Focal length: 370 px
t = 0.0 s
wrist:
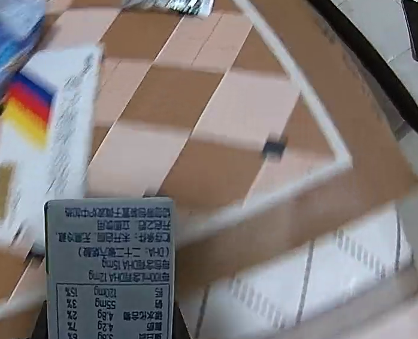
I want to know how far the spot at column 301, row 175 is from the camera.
~20.4 centimeters
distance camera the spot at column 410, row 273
~18.6 centimeters
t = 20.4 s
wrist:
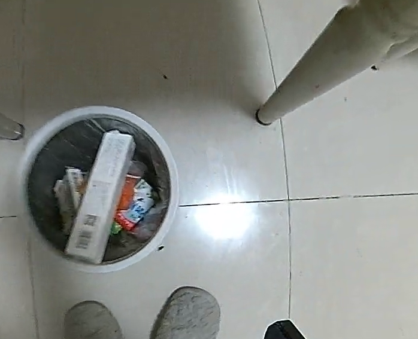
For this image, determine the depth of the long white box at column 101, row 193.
~52.3 centimeters
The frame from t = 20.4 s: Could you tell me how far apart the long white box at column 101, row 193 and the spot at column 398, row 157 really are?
~57.5 centimeters
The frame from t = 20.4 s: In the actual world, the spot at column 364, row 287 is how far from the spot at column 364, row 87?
~38.1 centimeters
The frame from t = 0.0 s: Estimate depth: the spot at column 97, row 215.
~8.9 centimeters
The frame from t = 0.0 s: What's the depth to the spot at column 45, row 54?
~23.9 centimeters
